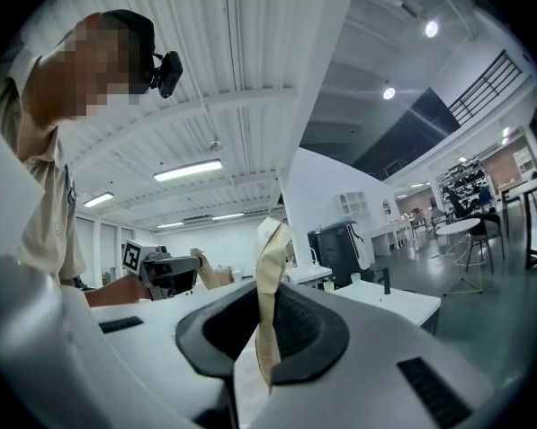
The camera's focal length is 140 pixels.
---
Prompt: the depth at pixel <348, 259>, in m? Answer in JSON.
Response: {"result_m": 1.84}

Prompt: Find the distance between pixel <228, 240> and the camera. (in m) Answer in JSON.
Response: {"result_m": 5.67}

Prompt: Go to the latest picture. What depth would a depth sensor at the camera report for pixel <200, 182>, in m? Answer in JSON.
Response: {"result_m": 2.90}

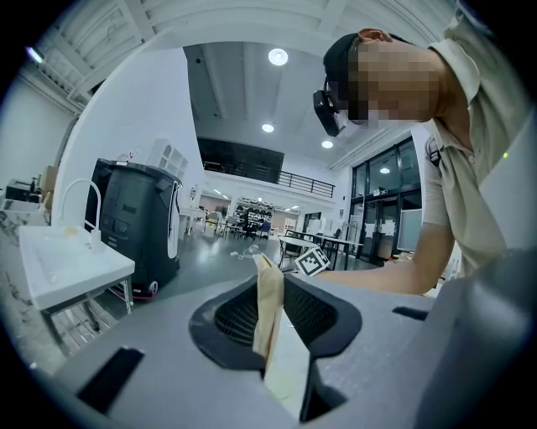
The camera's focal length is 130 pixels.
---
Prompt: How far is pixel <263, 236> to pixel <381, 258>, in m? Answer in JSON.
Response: {"result_m": 5.11}

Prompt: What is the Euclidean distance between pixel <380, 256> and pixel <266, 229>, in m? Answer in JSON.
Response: {"result_m": 4.98}

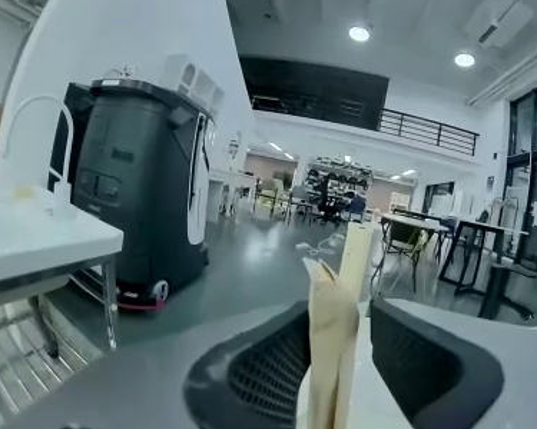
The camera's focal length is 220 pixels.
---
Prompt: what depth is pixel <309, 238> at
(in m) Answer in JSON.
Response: {"result_m": 3.45}

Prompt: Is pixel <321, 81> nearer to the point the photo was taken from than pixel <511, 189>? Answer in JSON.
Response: {"result": false}

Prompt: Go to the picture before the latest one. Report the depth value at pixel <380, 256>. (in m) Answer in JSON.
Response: {"result_m": 3.53}

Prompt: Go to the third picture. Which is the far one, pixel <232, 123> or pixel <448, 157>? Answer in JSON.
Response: {"result": "pixel <448, 157>"}

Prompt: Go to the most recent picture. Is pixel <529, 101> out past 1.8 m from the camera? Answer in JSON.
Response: {"result": true}

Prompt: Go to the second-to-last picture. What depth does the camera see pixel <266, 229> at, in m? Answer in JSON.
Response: {"result_m": 6.31}

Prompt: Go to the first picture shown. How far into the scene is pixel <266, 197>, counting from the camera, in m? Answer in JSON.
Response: {"result_m": 4.72}

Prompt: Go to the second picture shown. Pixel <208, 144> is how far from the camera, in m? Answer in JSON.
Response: {"result_m": 6.57}

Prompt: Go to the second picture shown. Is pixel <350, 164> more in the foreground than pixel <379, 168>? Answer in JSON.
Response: {"result": false}

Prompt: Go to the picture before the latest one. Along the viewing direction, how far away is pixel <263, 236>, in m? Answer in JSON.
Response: {"result_m": 6.28}

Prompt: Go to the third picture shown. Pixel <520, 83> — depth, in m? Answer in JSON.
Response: {"result_m": 2.30}

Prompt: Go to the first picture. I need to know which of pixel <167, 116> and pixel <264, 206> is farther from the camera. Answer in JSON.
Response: {"result": "pixel <264, 206>"}

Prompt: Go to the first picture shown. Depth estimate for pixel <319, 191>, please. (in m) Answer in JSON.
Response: {"result_m": 3.54}

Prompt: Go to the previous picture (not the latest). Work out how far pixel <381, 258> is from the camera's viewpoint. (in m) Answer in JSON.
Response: {"result_m": 3.48}

